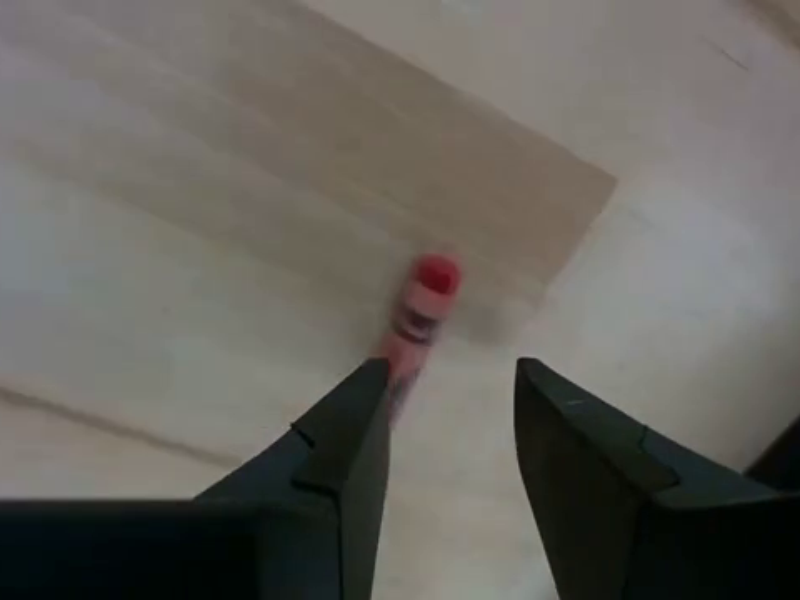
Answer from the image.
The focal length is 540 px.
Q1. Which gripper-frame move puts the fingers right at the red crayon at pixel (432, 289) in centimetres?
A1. Left: 0.6 centimeters, up: 1.9 centimeters and forward: 0.5 centimeters

